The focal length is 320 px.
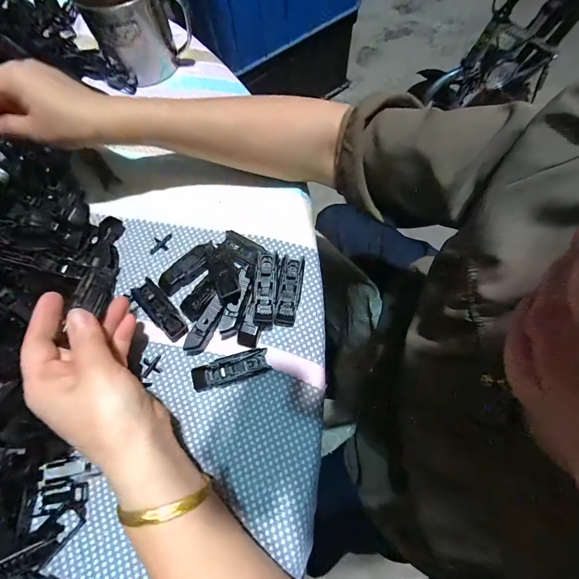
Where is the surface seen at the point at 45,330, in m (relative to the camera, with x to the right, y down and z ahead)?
(-0.167, 0.028, 0.219)

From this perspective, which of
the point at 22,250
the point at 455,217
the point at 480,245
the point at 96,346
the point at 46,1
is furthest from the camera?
the point at 46,1

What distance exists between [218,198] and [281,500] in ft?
0.958

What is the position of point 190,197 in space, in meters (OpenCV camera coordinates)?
(-0.108, -0.100, 0.348)

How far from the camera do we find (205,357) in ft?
0.955

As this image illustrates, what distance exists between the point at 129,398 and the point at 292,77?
1.592m

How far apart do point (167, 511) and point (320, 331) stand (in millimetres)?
174

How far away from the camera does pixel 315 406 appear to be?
275 millimetres

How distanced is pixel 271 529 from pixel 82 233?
0.317m

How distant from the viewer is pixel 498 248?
0.738ft

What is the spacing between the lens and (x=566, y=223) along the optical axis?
19.9 centimetres

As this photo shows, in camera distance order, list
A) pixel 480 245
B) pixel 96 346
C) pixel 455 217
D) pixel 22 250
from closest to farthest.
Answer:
pixel 96 346 → pixel 480 245 → pixel 455 217 → pixel 22 250

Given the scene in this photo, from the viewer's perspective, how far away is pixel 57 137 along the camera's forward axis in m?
0.275

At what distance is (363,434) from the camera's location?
45.3 centimetres

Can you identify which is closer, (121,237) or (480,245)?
(480,245)

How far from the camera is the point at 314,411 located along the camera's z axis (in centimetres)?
27.3

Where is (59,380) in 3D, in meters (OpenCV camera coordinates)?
(-0.142, 0.056, 0.198)

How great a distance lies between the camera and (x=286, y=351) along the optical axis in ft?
0.956

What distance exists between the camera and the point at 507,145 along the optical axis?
21.7 cm

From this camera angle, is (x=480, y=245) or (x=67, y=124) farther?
(x=67, y=124)

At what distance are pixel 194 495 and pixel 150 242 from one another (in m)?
0.238

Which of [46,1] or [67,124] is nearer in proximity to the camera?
[67,124]

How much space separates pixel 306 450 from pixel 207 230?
0.759 feet
